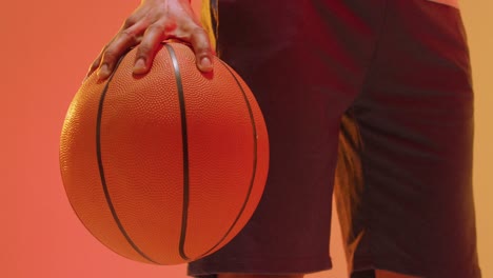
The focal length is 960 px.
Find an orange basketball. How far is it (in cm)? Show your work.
Position in the image: (163, 157)
Endpoints: (100, 239), (233, 71)
Size in pixels = sqrt((233 - 100)^2 + (239 - 71)^2) = 214 px
Actual size ≈ 23.5 cm
Distance from the camera = focal length * actual size / size in pixels = 960 * 23.5 / 214 = 105.4 cm
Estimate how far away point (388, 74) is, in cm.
126.8
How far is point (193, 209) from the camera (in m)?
1.044
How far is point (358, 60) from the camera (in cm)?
122.7
